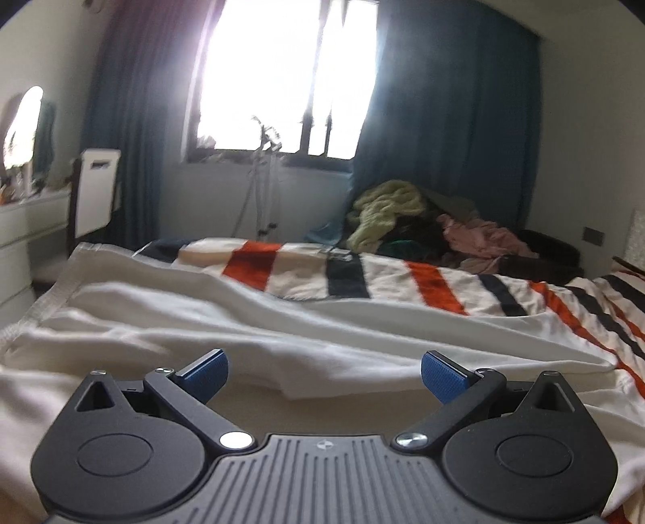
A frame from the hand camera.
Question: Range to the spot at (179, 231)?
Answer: 175.2 centimeters

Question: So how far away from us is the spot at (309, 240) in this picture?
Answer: 161.6 centimeters

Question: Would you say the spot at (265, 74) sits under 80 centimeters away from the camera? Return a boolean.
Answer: false

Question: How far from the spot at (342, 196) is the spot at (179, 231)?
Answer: 106.0 centimeters

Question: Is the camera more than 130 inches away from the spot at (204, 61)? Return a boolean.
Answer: false

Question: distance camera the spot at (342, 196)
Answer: 177.5 centimeters

